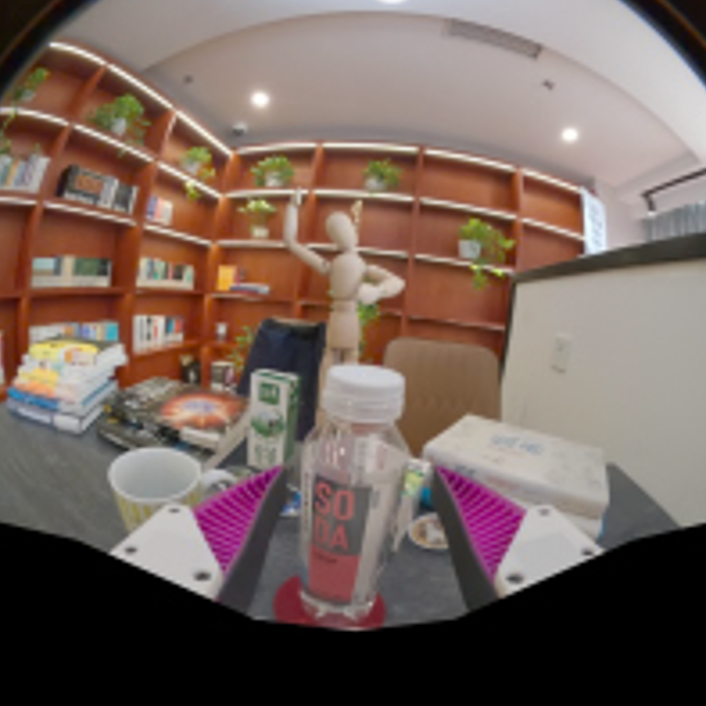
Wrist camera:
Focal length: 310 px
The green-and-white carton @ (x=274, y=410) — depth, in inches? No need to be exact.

14 inches

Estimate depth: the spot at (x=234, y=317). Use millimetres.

2533 millimetres

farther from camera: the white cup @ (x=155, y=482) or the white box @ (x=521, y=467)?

the white box

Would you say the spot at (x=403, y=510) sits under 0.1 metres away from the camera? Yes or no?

no

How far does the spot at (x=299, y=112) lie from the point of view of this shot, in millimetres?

1818 millimetres

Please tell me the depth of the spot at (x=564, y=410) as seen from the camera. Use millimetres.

658 millimetres

